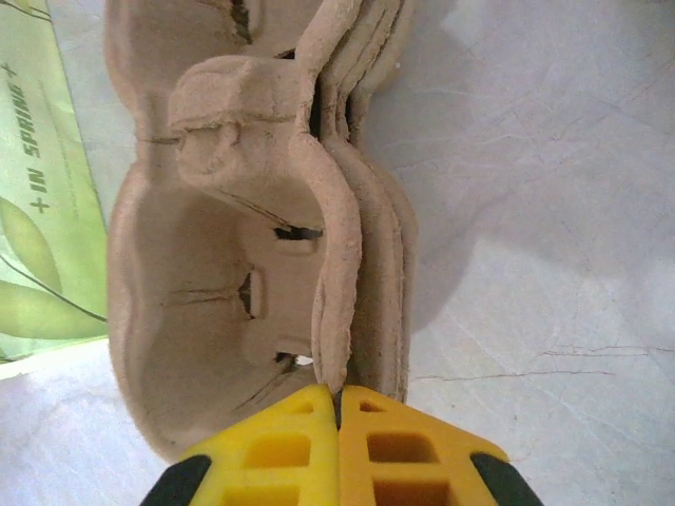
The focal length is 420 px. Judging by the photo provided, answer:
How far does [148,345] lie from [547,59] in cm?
16.5

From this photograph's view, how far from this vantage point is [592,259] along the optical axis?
0.436 feet

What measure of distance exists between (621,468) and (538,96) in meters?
0.124

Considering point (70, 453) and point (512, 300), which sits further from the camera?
point (70, 453)

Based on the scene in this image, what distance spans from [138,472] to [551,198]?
0.245 m

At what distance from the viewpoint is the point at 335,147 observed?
102 mm

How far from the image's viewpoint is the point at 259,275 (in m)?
0.161

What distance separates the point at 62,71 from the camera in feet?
0.783

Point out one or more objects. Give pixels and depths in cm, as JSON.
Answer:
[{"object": "cup carrier", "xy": [222, 306], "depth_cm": 15.7}]

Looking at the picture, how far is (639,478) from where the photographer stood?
0.130 m

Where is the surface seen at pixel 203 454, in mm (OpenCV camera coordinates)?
(-20, 31, 63)

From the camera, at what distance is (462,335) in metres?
0.151

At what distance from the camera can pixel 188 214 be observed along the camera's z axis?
14.5cm

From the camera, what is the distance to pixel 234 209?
15.1cm

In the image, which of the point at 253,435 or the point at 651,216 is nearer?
the point at 253,435

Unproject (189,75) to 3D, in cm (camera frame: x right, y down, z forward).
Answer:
(-4.2, -5.3, 12.2)

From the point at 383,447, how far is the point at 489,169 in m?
0.108
